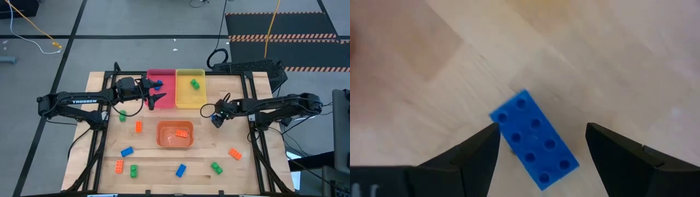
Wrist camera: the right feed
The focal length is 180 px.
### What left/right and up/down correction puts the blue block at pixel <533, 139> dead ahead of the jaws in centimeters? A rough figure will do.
Approximately 1 centimeter to the left and 1 centimeter down.

